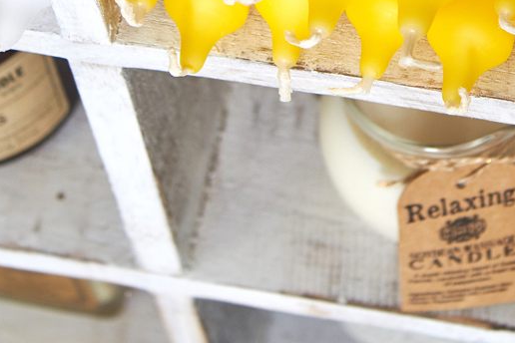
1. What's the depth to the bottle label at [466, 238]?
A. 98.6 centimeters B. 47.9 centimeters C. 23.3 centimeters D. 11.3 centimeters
B
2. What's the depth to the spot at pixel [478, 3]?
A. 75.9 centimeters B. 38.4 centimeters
B
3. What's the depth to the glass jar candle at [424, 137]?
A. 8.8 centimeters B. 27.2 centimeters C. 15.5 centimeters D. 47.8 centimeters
D
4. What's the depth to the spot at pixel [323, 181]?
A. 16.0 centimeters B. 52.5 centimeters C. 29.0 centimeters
B
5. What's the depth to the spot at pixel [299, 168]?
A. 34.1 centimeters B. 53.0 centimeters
B
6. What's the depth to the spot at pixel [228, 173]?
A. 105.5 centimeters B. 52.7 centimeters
B
